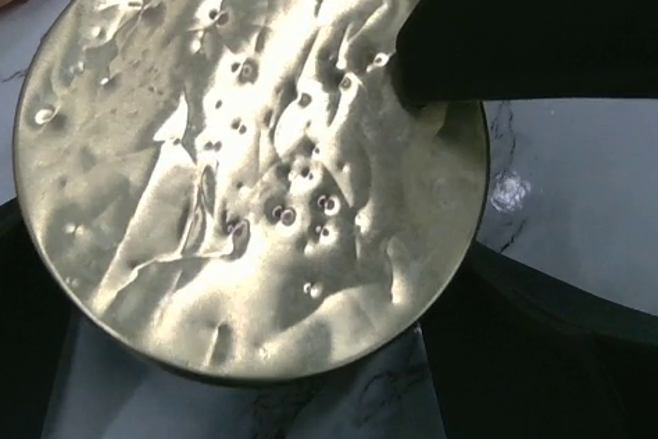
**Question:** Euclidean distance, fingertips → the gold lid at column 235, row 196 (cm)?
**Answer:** 5.8 centimetres

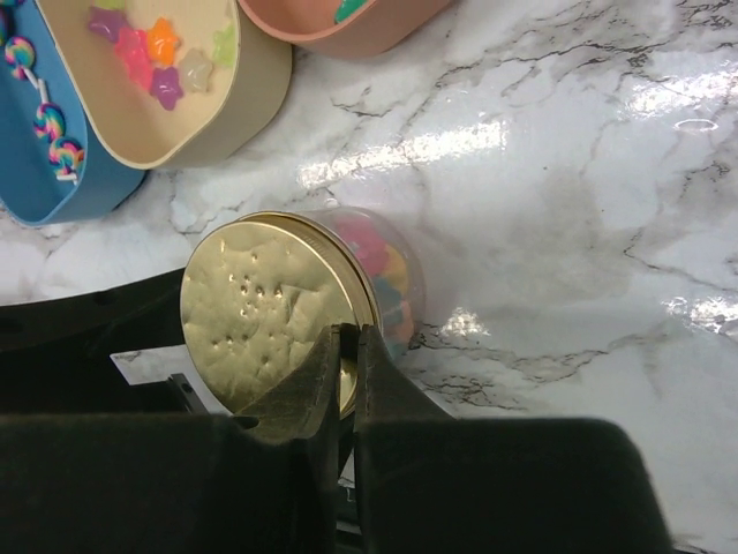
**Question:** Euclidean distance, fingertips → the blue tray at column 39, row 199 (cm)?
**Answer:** 24.9 centimetres

